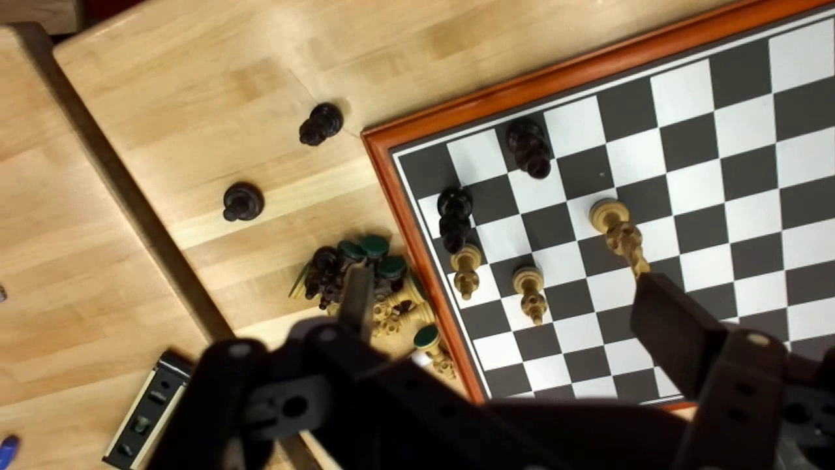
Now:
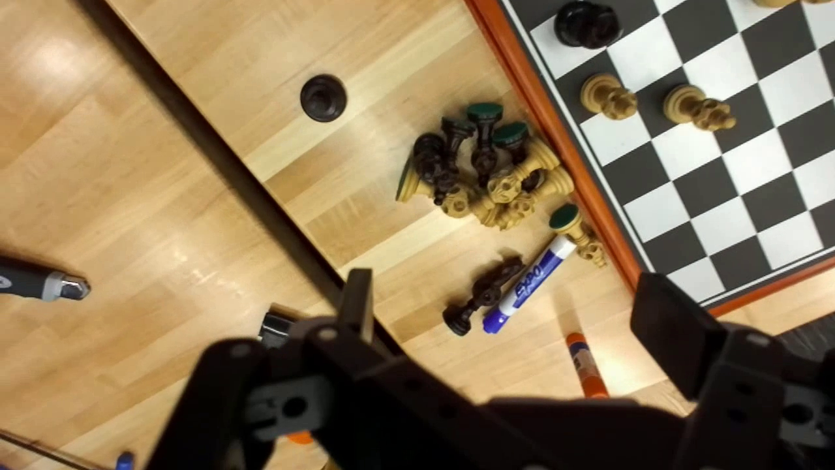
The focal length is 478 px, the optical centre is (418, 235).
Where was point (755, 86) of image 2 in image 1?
[583, 280]
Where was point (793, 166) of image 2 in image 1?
[604, 342]
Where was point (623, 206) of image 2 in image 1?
[472, 341]
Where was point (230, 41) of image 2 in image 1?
[173, 137]
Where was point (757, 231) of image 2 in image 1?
[572, 381]
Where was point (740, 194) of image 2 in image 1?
[562, 352]
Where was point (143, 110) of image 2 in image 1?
[85, 170]
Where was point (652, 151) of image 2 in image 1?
[500, 306]
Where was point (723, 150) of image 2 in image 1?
[553, 319]
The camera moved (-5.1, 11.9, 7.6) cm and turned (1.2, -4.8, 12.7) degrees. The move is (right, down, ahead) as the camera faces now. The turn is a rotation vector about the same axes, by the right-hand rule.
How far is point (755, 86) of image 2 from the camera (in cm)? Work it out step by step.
Match in image 1: (583, 280)
Lens distortion: small
Corrected for the turn = (583, 280) rotated by (-1.2, 4.8, -12.7) degrees = (637, 248)
Disparity in y = 248 − 86 = 162 px
Pixels from centre = 248 − 235 = 13 px
Depth = (focal length × move down − pixels from centre × move ahead) / disparity = (478 × 11.9 − 13 × 7.6) / 162 = (5688.2 − 98.8) / 162 = 5589.4 / 162 = 34.5 cm
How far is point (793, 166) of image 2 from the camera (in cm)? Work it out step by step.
Match in image 1: (604, 342)
Lens distortion: small
Corrected for the turn = (604, 342) rotated by (-1.2, 4.8, -12.7) degrees = (674, 307)
Disparity in y = 307 − 166 = 141 px
Pixels from centre = 307 − 235 = 72 px
Depth = (focal length × move down − pixels from centre × move ahead) / disparity = (478 × 11.9 − 72 × 7.6) / 141 = (5688.2 − 547.2) / 141 = 5141 / 141 = 36.5 cm
